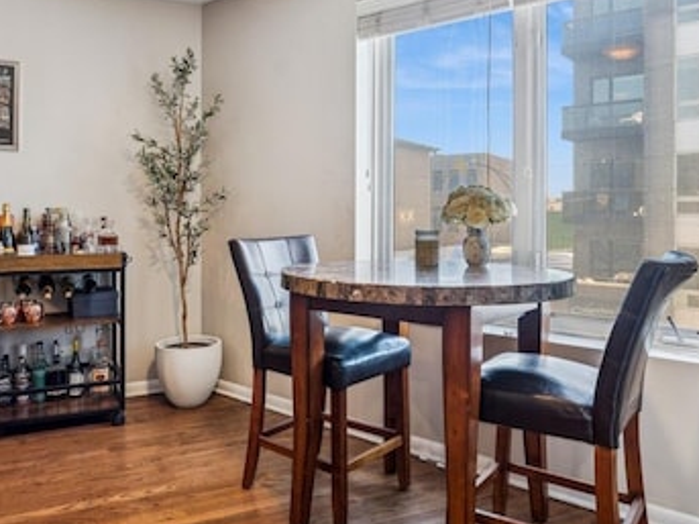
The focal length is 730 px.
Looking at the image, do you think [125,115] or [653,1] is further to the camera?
[125,115]

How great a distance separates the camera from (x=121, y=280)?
3.91 metres

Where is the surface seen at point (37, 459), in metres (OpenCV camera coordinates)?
(-1.41, 0.89, 3.26)

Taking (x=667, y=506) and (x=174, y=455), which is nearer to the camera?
(x=667, y=506)

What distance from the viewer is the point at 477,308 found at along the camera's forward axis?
211cm

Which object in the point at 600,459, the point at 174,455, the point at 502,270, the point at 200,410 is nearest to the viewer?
the point at 600,459

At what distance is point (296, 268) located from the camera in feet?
8.78

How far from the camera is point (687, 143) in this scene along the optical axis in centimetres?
254

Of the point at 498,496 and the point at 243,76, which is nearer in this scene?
the point at 498,496

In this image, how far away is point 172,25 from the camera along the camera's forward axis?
14.7 feet

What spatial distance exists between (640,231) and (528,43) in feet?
2.91

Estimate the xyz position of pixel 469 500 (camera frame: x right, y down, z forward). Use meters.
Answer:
(0.34, 0.67, 2.10)

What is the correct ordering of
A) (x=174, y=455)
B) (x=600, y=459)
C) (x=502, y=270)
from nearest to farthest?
(x=600, y=459)
(x=502, y=270)
(x=174, y=455)

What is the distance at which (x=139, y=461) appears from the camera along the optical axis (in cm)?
324

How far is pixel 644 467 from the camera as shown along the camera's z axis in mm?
2642

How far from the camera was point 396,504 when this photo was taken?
9.20 ft

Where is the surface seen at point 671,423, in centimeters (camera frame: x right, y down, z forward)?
(110, 55, 257)

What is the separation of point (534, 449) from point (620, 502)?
335 millimetres

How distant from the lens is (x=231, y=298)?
4447 millimetres

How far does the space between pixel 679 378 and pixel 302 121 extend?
7.44 feet

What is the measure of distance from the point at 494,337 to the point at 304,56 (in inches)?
72.6

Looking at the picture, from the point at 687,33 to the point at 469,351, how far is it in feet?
4.67

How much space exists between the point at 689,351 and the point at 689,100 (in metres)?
0.87
